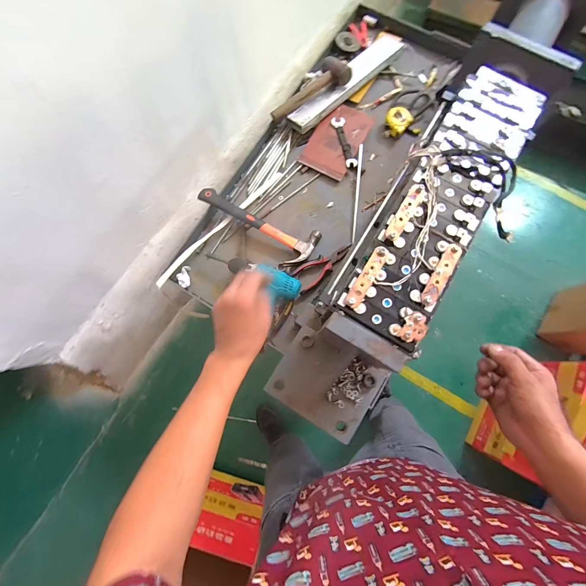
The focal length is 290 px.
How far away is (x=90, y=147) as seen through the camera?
0.944 metres

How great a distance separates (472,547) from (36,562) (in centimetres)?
172.1

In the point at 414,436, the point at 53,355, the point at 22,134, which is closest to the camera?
the point at 414,436

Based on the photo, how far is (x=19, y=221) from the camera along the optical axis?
0.894 meters

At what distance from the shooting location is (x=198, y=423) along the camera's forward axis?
352 millimetres

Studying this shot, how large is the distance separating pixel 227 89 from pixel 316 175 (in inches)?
27.07

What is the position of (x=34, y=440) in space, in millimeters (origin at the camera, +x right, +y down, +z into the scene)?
(-1215, 694, 1382)

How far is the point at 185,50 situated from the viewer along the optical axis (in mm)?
944

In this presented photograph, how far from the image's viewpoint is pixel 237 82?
1.206 meters

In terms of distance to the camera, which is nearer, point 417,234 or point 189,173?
point 417,234

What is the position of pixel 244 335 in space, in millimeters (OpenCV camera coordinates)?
(-66, 57, 395)

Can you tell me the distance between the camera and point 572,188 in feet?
5.432

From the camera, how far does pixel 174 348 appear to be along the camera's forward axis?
1394mm

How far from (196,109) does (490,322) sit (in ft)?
5.243

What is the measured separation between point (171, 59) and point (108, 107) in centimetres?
24.9

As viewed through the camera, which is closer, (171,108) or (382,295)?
(382,295)

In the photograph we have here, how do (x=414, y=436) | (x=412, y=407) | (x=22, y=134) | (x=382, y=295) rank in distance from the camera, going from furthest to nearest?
(x=412, y=407) > (x=22, y=134) > (x=414, y=436) > (x=382, y=295)

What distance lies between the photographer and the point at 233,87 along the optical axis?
3.948 feet

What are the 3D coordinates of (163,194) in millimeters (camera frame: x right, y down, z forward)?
(-543, -413, 1237)

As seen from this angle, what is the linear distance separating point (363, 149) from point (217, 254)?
505 millimetres

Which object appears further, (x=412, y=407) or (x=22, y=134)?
(x=412, y=407)

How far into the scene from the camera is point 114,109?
3.001ft

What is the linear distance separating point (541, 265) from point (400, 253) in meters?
1.553
